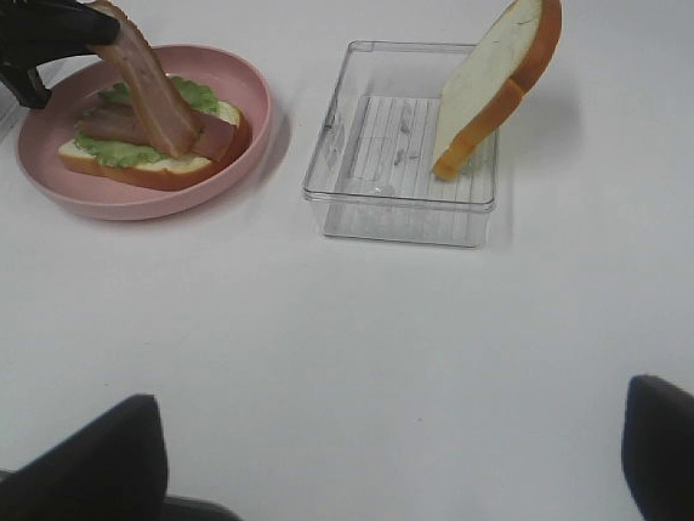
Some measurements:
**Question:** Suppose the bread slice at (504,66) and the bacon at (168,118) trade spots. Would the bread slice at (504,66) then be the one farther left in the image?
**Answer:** yes

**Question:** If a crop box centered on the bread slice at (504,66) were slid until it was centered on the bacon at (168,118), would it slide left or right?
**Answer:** left

